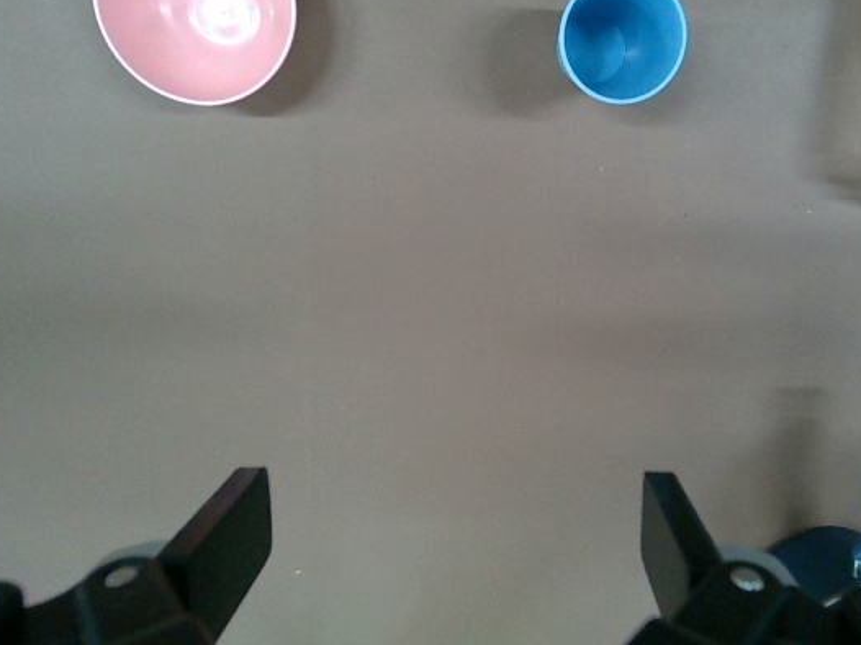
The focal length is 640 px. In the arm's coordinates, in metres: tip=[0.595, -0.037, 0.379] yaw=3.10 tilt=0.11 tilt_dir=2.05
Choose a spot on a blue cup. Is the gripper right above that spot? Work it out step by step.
Blue cup: at (622, 27)
Spot straight below the gripper: (462, 230)
Offset right in the image ~ 0.128 m
Offset up in the image ~ 0.161 m
Image right, in the arm's axes = (cos(yaw), sin(yaw)) = (cos(3.10), sin(3.10)) = (-0.999, 0.042)
Image up, in the arm's axes = (-sin(yaw), cos(yaw)) = (-0.042, -0.999)
Move = offset right * image right + offset up * image up = 0.128 * (-0.999, 0.042) + 0.161 * (-0.042, -0.999) = (-0.135, -0.155) m
New position = tip + move = (0.595, -0.037) + (-0.135, -0.155) = (0.460, -0.192) m
Distance to move = sqrt((-0.135)**2 + (-0.155)**2) = 0.206 m
Lined up (within 0.02 m)? 0.206 >= 0.02, so no
